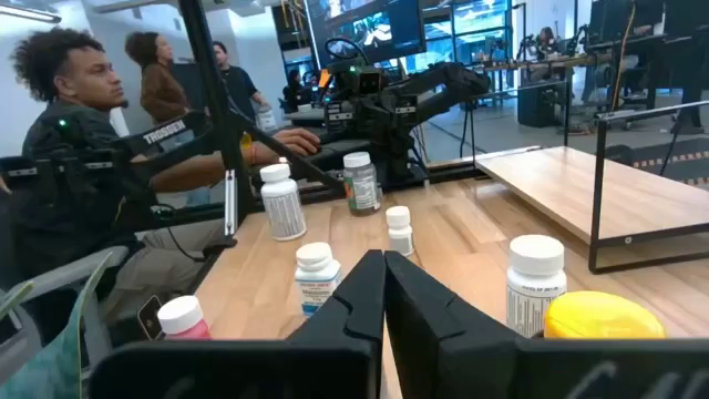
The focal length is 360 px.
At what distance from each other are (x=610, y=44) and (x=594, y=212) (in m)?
4.279

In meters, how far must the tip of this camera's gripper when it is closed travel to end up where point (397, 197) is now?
0.668

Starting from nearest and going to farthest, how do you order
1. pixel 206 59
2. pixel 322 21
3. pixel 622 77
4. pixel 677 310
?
pixel 677 310 < pixel 206 59 < pixel 322 21 < pixel 622 77

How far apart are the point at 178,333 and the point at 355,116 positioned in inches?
18.73

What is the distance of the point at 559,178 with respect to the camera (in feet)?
1.945

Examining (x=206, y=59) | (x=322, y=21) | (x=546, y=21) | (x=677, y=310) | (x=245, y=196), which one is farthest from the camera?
(x=546, y=21)

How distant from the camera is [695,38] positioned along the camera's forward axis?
10.161 feet

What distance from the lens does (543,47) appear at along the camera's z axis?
4.094 m

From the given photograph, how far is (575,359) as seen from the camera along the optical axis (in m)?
0.035

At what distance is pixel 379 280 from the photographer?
0.083 meters

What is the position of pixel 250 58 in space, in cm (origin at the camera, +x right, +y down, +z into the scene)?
(-132.8, -189.2, 471.8)

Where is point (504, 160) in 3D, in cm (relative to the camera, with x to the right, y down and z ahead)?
(31.9, -8.7, 74.7)

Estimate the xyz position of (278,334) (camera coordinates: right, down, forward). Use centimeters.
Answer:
(-8.3, 15.0, 40.7)

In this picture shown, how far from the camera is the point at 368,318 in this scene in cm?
6.5

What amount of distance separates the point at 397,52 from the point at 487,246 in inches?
35.77

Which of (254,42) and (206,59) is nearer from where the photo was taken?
(206,59)

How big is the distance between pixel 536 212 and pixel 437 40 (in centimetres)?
447.7

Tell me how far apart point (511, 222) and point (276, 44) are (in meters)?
4.720

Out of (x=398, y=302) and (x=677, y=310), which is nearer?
(x=398, y=302)

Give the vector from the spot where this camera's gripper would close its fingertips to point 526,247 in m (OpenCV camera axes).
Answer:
(0.142, 0.021, 0.203)

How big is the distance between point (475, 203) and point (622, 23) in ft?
13.517

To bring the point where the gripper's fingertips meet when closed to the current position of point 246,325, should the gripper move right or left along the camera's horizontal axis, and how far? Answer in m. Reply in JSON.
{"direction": "left", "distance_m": 0.138}

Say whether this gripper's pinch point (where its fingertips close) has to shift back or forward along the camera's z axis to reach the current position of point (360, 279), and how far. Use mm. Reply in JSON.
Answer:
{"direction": "back", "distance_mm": 26}

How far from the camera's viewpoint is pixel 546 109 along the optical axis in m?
3.946

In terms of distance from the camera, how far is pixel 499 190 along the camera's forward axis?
717 millimetres

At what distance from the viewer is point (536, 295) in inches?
11.94

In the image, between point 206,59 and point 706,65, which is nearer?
point 206,59
